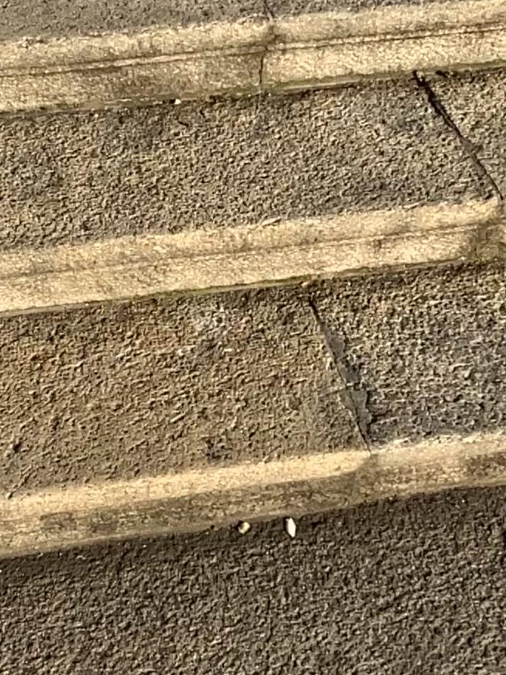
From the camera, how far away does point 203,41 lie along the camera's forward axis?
73.4 inches

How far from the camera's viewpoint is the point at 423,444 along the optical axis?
161cm

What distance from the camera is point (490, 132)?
6.21 ft

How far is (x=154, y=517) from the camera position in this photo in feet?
5.23

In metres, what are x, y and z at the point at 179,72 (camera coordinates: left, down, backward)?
(0.11, -0.39, -1.87)

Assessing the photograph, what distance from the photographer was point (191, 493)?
1.57 meters

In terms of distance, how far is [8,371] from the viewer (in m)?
1.68

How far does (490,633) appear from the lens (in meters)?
1.55

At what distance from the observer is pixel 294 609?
5.15 feet

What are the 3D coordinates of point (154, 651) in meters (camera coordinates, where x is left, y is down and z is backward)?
(0.11, 0.36, -1.51)

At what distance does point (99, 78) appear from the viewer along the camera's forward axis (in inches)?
73.4
